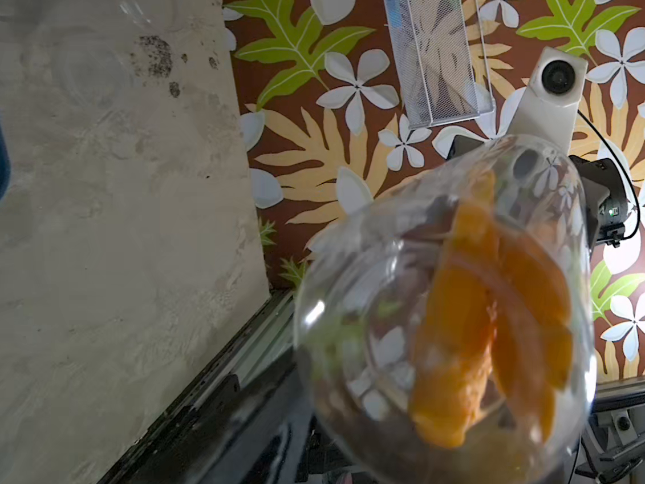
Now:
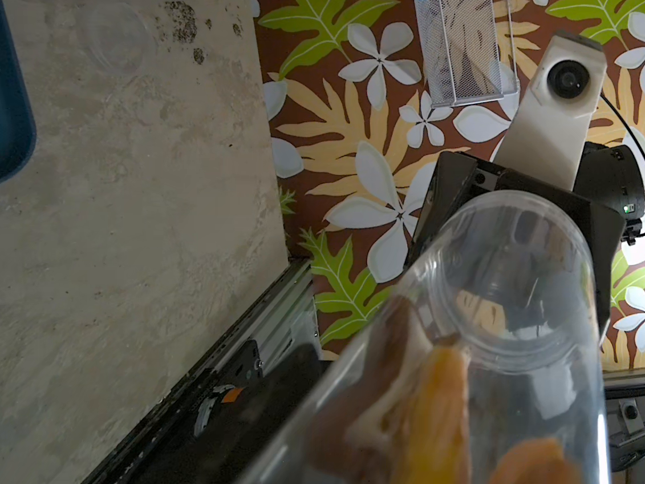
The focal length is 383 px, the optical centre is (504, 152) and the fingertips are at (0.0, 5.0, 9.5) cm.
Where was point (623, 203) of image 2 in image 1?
[607, 206]
